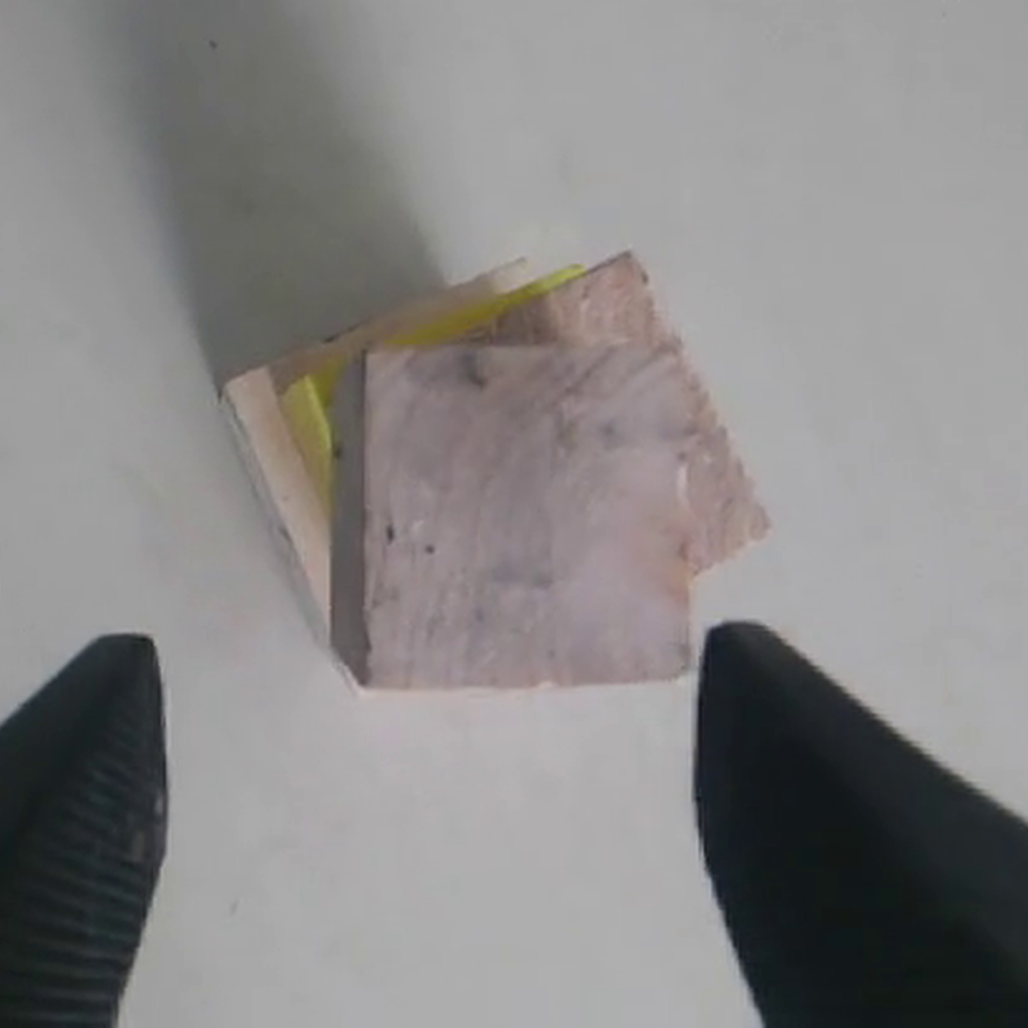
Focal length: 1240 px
The top cube @ (x=521, y=514) is roughly 4.3 cm across.
Along the camera's viewing axis, the top cube @ (x=521, y=514) is 14.4 cm out.
